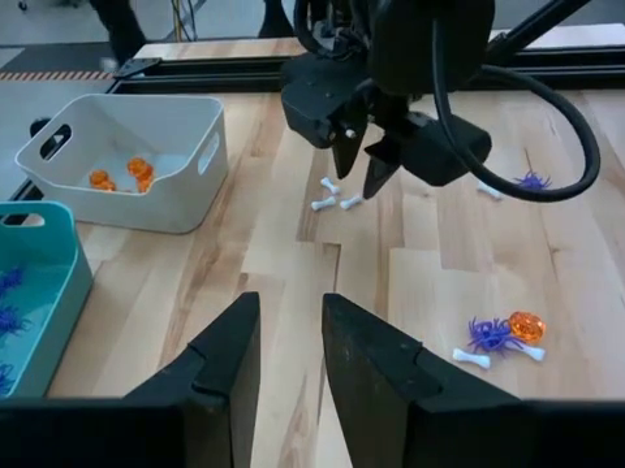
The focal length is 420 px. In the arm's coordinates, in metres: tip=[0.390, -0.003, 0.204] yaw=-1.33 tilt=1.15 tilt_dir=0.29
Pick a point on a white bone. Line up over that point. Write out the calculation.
White bone: pixel (477, 359)
Spot straight below the gripper: below the picture
Error right in the picture ~ 0.127 m
Error up in the picture ~ 0.090 m
Picture right, in the arm's axes = (cos(yaw), sin(yaw)) = (cos(-1.33), sin(-1.33)) = (0.238, -0.971)
Picture up, in the arm's axes = (-sin(yaw), cos(yaw)) = (0.971, 0.238)
Move = error right * picture right + error up * picture up = 0.127 * (0.238, -0.971) + 0.090 * (0.971, 0.238) = (0.118, -0.102) m
New position = tip + move = (0.390, -0.003) + (0.118, -0.102) = (0.508, -0.105) m
Distance to move = sqrt(0.118**2 + (-0.102)**2) = 0.156 m
Already lined up (within 0.02 m)? 0.156 >= 0.02, so no
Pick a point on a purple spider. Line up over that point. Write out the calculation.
Purple spider: pixel (491, 336)
Spot straight below the gripper: below the picture
Error right in the picture ~ 0.144 m
Error up in the picture ~ 0.107 m
Picture right, in the arm's axes = (cos(yaw), sin(yaw)) = (cos(-1.33), sin(-1.33)) = (0.238, -0.971)
Picture up, in the arm's axes = (-sin(yaw), cos(yaw)) = (0.971, 0.238)
Move = error right * picture right + error up * picture up = 0.144 * (0.238, -0.971) + 0.107 * (0.971, 0.238) = (0.138, -0.114) m
New position = tip + move = (0.390, -0.003) + (0.138, -0.114) = (0.528, -0.117) m
Distance to move = sqrt(0.138**2 + (-0.114)**2) = 0.179 m
Already lined up (within 0.02 m)? 0.179 >= 0.02, so no
